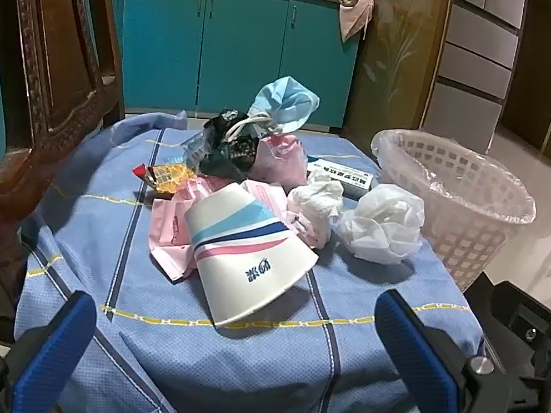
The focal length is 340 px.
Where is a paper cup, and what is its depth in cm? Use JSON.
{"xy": [248, 257], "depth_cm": 23.6}
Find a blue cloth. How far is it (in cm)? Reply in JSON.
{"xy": [289, 390], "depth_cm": 21.2}
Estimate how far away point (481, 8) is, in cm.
130.8
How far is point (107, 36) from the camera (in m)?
0.440
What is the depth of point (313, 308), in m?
0.258
